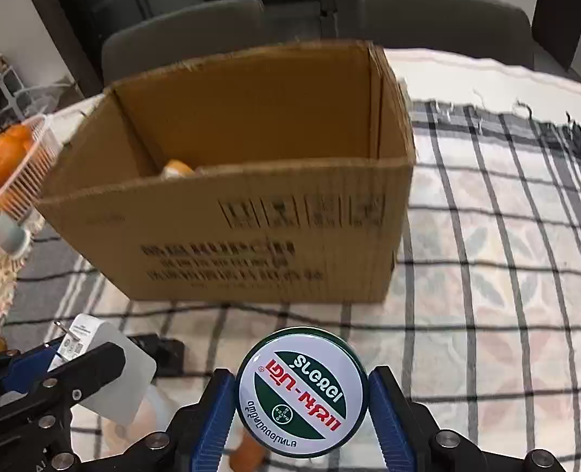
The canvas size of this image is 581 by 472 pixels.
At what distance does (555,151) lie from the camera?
343 millimetres

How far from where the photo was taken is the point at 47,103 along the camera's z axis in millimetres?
1288

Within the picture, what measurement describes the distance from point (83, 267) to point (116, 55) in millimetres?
504

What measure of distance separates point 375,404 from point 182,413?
0.203ft

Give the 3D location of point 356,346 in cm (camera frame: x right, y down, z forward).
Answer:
(5.1, 8.5, 24.6)

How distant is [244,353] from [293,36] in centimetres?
257.1

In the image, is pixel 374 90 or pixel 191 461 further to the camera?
pixel 374 90

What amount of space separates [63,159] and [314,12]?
10.143 feet

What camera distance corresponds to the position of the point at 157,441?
0.228 ft

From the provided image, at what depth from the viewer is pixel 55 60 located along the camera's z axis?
4.085 ft

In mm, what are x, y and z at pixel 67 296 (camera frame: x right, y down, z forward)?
(-257, 58, 319)

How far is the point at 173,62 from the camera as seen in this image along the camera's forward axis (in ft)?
1.928

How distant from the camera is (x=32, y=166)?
0.409m

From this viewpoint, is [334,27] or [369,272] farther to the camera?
[334,27]

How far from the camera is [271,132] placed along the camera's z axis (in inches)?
11.81

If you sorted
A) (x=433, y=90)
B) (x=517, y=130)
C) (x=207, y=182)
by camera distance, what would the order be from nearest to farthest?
1. (x=207, y=182)
2. (x=517, y=130)
3. (x=433, y=90)

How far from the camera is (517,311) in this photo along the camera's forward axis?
238mm

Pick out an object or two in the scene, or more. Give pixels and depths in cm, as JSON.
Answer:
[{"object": "box", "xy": [240, 236], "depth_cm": 18.7}, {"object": "adapter", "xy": [136, 377], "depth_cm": 15.8}, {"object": "orange cylinder", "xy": [248, 456], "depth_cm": 20.0}, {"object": "round green-and-white tin", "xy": [302, 398], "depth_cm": 10.6}]
